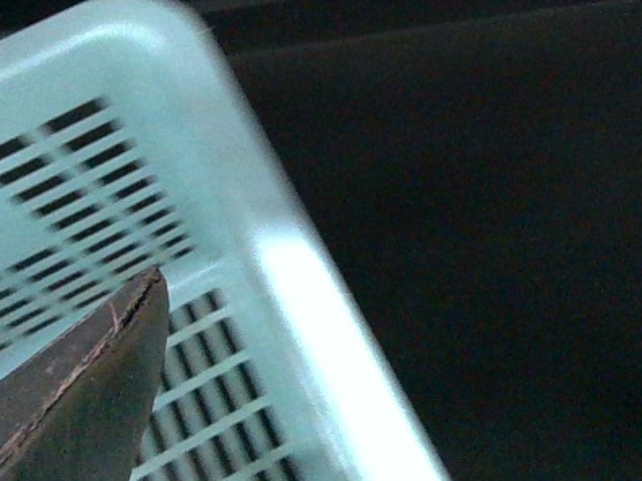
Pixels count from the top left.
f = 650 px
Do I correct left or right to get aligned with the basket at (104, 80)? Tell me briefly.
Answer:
Should be left.
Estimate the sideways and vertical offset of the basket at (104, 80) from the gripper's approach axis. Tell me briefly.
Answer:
The gripper should go 11.3 centimetres left and 2.9 centimetres down.
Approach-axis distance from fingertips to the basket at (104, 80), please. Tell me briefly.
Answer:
Roughly 14.9 centimetres ahead of the tips.
